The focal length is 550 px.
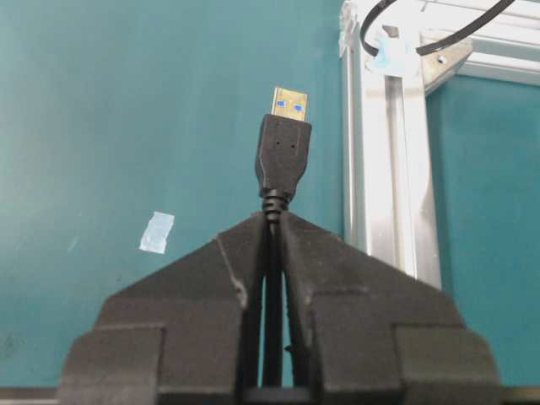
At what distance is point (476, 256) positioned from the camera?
24.3 cm

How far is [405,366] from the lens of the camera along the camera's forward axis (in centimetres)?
6.8

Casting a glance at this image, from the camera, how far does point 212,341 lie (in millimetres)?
71

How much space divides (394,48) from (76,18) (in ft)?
0.49

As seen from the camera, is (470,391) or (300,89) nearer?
(470,391)

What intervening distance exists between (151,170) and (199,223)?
3.2cm

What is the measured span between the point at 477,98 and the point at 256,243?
205mm

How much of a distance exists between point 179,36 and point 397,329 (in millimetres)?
224

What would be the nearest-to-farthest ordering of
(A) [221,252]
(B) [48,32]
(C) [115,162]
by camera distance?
(A) [221,252]
(C) [115,162]
(B) [48,32]

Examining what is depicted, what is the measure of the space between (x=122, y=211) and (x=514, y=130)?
0.20m

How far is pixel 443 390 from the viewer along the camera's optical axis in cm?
6.7

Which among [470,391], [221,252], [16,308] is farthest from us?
[16,308]

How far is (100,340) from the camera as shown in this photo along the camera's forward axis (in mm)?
71

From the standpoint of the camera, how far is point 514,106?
11.08 inches

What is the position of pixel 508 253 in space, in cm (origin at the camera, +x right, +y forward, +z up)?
(10.9, 24.6, -1.9)

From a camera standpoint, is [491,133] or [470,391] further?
[491,133]

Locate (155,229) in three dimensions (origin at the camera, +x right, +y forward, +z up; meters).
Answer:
(-0.045, 0.224, -0.008)

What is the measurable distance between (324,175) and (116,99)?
0.10 meters

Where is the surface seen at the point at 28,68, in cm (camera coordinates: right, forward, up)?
(-10.7, 24.5, 6.3)

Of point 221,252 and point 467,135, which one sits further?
point 467,135

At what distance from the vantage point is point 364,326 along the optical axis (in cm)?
7.5

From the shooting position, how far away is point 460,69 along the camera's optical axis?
27.7 cm

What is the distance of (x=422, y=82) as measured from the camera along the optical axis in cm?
24.2
